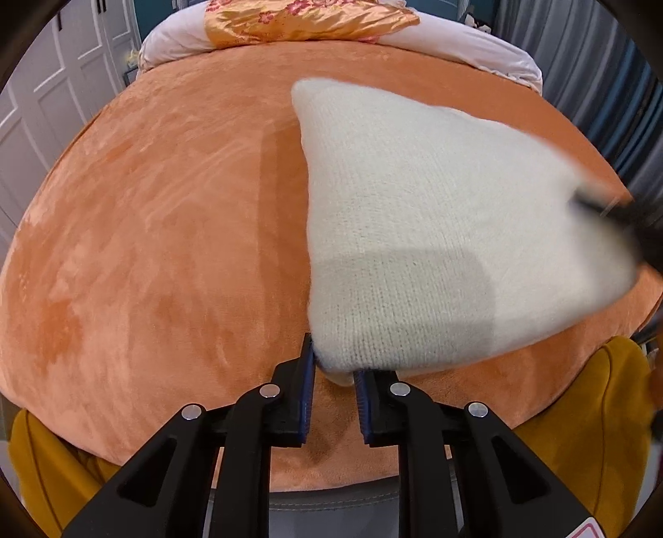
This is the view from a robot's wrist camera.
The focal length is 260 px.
Estimate the camera's range to pixel (138, 427). Measure in m. Leave out the unit.
0.112
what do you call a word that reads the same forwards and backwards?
It's called a palindrome.
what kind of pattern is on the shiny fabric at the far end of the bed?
A floral print
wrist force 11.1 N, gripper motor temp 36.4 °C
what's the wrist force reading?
11.1 N
I'd like the distance from the camera to pixel (329, 355). Measure in m. Leave out the unit.
0.100
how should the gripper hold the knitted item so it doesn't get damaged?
Grip gently, avoid snagging the knit
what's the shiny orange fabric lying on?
It's lying on the white bedding at the far end of the bed.
